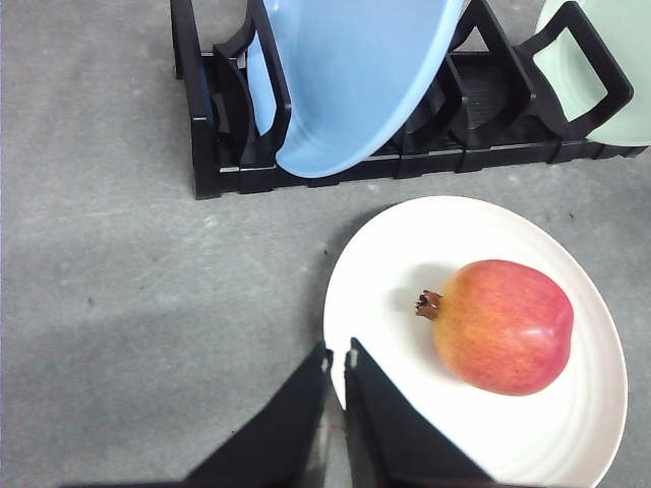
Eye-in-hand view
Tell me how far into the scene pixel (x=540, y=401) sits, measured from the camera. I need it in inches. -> 12.0
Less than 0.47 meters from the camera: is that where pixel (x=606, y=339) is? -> yes
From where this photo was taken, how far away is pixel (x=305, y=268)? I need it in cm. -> 31.2
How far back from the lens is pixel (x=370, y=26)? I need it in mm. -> 266
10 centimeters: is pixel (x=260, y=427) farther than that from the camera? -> no
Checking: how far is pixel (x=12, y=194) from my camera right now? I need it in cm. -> 28.6
